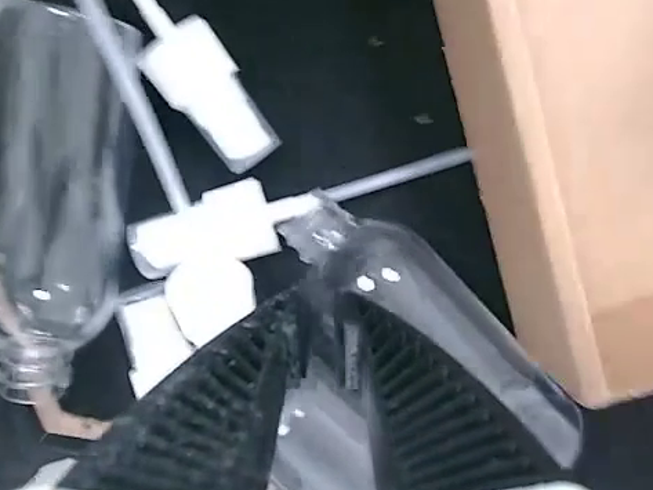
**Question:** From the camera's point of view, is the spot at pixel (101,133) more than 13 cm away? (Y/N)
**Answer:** Y

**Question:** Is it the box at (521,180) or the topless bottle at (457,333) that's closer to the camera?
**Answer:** The box sits closer.

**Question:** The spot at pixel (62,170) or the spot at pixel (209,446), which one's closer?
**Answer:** It looks like the spot at pixel (209,446) is nearer.

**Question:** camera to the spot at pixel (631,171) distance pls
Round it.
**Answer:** 21 cm from the camera.

